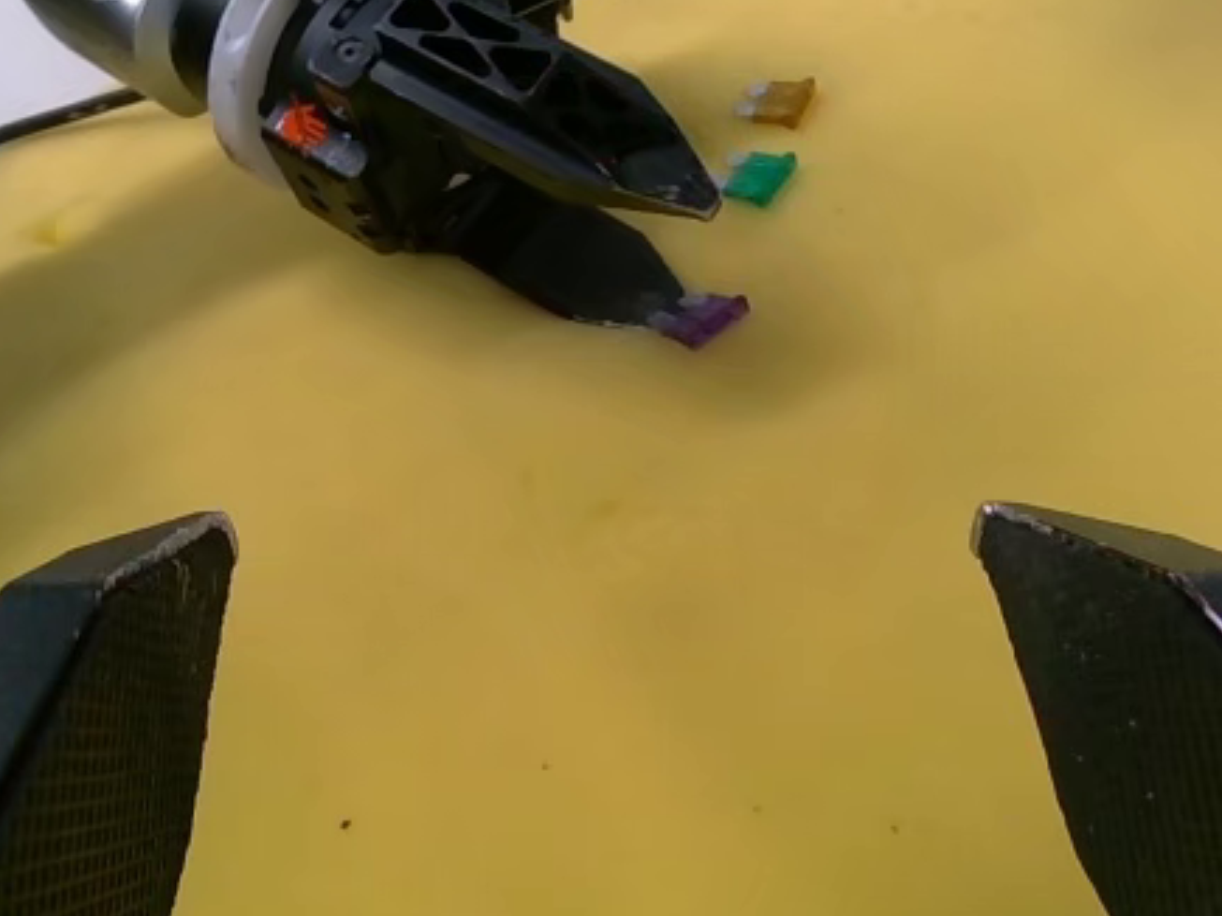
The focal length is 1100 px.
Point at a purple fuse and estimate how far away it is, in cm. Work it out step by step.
Pixel: (692, 321)
Opposite edges: (668, 336), (742, 296)
Apparent size = sqrt((742 - 668)**2 + (336 - 296)**2) = 84 px
True size ~ 2.1 cm
Distance from the camera = focal length * true size / apparent size = 1100 * 2.1 / 84 = 27.5 cm
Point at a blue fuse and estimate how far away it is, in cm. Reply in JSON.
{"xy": [762, 175], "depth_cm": 29.2}
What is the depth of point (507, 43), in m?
0.225
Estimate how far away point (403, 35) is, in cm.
23.0
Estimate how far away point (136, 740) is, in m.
0.076
